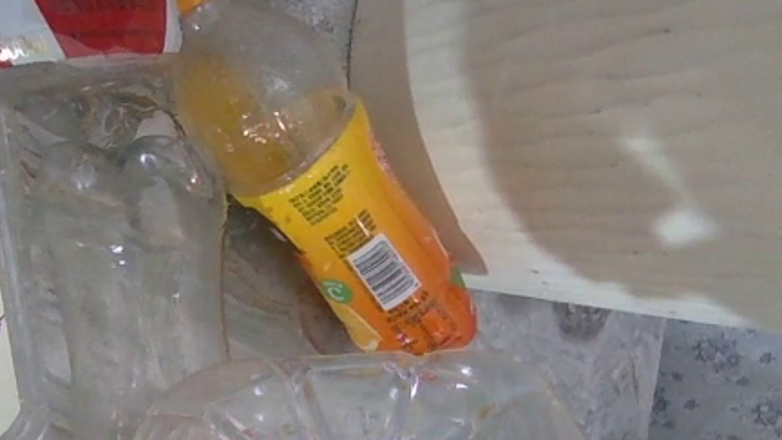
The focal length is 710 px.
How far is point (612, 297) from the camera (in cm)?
32.8
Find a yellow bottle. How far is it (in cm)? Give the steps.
Location: (267, 105)
Edge pixels: (240, 198), (365, 109)
Size in the image = sqrt((365 - 240)^2 + (198 - 109)^2) = 153 px
Actual size: about 5.9 cm
Distance = focal length * actual size / size in the image = 710 * 5.9 / 153 = 27.4 cm
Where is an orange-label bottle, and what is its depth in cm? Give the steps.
Location: (371, 250)
Edge pixels: (325, 294), (422, 216)
Size in the image = sqrt((422 - 325)^2 + (294 - 216)^2) = 124 px
Actual size: about 5.3 cm
Distance = focal length * actual size / size in the image = 710 * 5.3 / 124 = 30.3 cm
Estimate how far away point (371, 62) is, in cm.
33.5
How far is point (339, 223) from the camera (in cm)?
27.7
